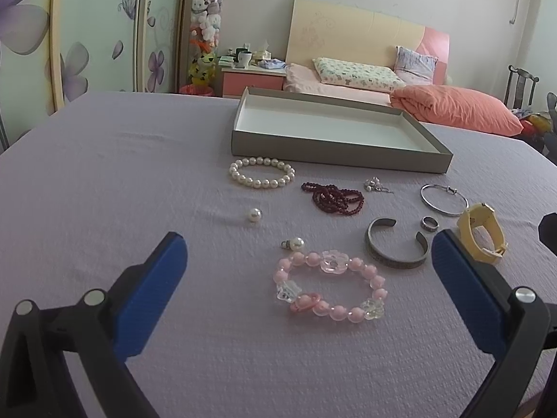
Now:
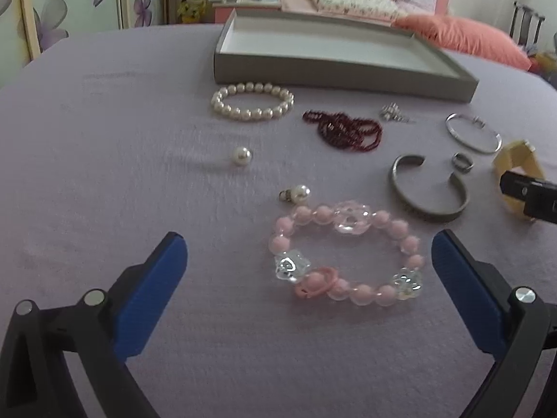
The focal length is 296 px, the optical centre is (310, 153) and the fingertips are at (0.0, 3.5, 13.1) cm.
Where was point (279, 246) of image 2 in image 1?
[280, 277]
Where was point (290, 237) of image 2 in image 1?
[288, 272]
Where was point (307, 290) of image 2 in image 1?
[298, 306]
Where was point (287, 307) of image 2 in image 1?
[284, 319]
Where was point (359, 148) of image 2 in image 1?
[344, 213]
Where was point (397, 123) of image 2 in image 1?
[377, 192]
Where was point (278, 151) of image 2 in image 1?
[281, 214]
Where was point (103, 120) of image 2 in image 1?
[141, 176]
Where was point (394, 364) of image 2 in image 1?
[361, 363]
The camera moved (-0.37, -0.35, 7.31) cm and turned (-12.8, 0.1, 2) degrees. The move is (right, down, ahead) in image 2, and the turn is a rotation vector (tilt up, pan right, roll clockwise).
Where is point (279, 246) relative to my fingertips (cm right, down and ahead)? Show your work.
In image 1: (280, 277)
Lens distortion: too large to triangulate
Depth ≈ 15.2 cm
Right of the camera ≈ -1.7 cm
Down from the camera ≈ 5.0 cm
From the fingertips = (right, down, depth) - fingertips = (-1.7, 5.0, 15.2) - (0.0, 3.5, 13.1) = (-1.7, 1.5, 2.1) cm
Would the fingertips close on that exact spot? no
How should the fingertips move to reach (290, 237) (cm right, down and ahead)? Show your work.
In image 1: (288, 272)
Lens distortion: too large to triangulate
Depth ≈ 16.9 cm
Right of the camera ≈ -1.2 cm
Down from the camera ≈ 5.0 cm
From the fingertips = (right, down, depth) - fingertips = (-1.2, 5.0, 16.9) - (0.0, 3.5, 13.1) = (-1.2, 1.5, 3.8) cm
Would the fingertips close on that exact spot? no
